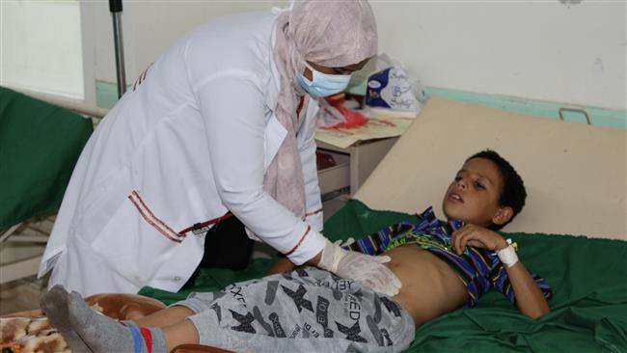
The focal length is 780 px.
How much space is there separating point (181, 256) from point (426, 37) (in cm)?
168

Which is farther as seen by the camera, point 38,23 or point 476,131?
point 38,23

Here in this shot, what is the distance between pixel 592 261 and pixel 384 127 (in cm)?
107

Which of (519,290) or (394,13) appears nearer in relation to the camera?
(519,290)

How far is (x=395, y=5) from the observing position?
338 centimetres

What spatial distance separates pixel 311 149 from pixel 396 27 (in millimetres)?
1262

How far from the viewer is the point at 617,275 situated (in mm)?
2254

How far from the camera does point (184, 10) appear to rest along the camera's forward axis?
136 inches

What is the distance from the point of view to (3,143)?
289 cm

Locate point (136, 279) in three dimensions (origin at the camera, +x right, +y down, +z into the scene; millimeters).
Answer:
(-477, 277, 2098)

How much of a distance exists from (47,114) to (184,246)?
1167 mm

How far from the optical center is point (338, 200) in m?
3.06

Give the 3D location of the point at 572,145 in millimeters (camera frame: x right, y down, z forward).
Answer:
(892, -108, 2682)

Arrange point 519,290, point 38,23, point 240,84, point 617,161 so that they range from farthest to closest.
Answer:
point 38,23 → point 617,161 → point 519,290 → point 240,84

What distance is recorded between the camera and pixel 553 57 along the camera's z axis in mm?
2986

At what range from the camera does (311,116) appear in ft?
7.36

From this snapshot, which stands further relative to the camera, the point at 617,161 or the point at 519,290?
the point at 617,161

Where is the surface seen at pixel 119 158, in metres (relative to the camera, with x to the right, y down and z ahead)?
(-0.51, -0.05, 2.04)

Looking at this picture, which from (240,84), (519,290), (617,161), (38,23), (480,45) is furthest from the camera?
(38,23)

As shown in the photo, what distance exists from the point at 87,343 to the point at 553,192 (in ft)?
5.43

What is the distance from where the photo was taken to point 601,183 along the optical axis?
8.34 ft

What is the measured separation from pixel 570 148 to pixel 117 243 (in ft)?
5.10

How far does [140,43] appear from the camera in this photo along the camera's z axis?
3.35m
